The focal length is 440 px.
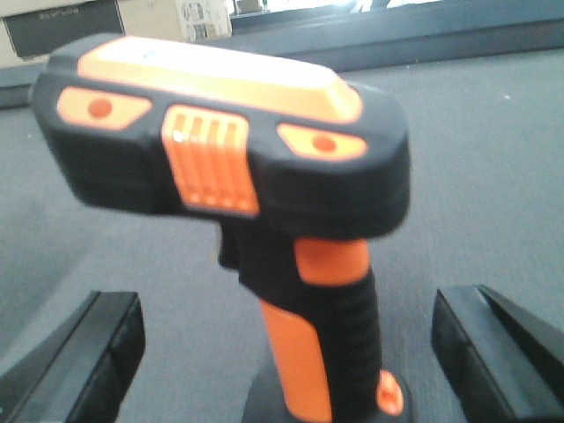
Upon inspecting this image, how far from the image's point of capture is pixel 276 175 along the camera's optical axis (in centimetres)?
10.2

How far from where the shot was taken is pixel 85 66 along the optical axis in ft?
0.371

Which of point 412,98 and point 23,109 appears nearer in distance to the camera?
point 412,98

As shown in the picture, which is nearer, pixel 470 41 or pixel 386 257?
pixel 386 257

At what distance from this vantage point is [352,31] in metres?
0.664

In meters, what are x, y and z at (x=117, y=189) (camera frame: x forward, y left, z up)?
(0.109, 0.041, 0.002)

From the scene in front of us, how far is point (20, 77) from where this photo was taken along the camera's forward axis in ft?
2.662

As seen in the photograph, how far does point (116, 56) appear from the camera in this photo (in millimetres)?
116

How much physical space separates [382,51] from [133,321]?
0.653 m

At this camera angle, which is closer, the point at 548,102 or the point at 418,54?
the point at 548,102

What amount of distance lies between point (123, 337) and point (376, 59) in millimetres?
660

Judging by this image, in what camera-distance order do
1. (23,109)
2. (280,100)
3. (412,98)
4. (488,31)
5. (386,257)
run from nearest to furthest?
(280,100) < (386,257) < (412,98) < (488,31) < (23,109)

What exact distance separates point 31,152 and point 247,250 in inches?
22.36

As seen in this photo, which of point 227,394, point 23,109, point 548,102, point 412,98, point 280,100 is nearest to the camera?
point 280,100

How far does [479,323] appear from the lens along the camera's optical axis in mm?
94

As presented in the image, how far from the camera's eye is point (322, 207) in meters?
0.106

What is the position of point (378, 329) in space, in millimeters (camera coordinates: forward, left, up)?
(160, -36, -48)

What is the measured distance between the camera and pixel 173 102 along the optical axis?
0.353 ft

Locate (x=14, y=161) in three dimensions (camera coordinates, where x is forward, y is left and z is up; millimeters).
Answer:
(574, 346, 46)

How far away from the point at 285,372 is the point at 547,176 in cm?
29.5

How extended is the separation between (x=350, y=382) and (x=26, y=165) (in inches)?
21.06

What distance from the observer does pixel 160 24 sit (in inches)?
30.39
